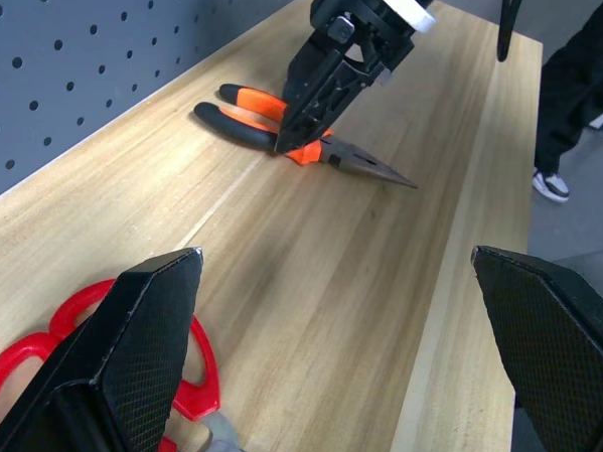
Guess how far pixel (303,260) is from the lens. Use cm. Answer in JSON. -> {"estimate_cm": 23.1}
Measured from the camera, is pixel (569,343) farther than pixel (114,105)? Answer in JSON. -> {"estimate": false}
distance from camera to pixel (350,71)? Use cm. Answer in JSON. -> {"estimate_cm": 22.9}
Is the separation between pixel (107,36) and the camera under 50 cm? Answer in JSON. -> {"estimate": true}
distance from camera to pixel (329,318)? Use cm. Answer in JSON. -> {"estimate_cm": 21.2}
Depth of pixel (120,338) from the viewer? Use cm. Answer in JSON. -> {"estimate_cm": 6.4}
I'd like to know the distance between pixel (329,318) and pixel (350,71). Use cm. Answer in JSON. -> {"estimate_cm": 14.0}
